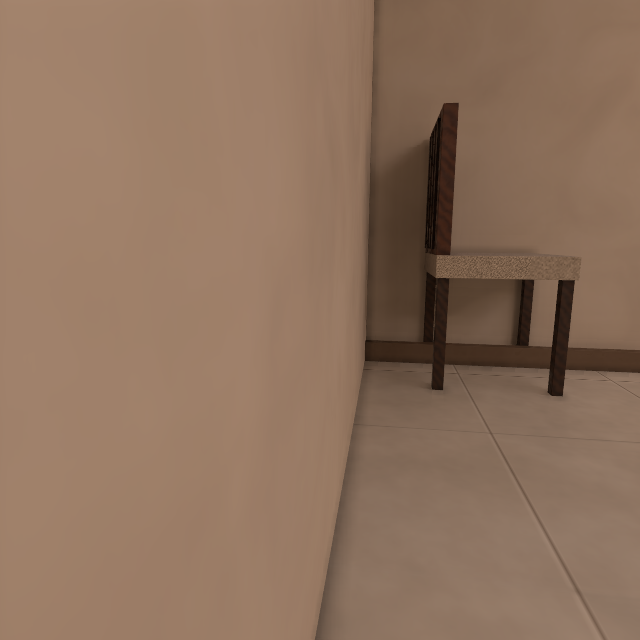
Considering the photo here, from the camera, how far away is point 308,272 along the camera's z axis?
473 millimetres

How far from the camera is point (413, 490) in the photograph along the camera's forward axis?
0.993 metres

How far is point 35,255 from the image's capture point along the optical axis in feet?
0.339

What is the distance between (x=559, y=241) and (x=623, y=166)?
385 millimetres

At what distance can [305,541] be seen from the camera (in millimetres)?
509

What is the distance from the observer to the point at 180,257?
176 mm

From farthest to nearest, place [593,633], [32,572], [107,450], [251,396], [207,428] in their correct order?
[593,633]
[251,396]
[207,428]
[107,450]
[32,572]

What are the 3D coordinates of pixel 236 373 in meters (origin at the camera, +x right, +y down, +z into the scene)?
(-0.047, 0.030, 0.249)

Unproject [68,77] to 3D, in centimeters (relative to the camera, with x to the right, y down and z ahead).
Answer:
(-6.3, -6.1, 11.2)

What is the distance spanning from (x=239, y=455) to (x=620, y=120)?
224.5 centimetres

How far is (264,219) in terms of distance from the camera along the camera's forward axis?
0.296 meters

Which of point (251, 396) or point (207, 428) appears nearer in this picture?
point (207, 428)

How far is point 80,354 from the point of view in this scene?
0.120 m

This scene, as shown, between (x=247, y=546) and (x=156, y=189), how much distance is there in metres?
0.226

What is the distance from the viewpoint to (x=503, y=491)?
0.992 m

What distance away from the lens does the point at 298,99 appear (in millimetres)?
394

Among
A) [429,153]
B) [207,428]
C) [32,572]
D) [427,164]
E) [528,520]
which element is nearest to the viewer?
[32,572]

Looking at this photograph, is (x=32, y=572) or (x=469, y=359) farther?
(x=469, y=359)

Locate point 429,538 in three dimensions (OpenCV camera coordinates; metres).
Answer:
(0.205, 0.408, 0.833)

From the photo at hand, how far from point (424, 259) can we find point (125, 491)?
2021 mm

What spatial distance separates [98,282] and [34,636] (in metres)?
0.089

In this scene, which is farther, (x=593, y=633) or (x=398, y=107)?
(x=398, y=107)

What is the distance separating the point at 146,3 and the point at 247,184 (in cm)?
11.5
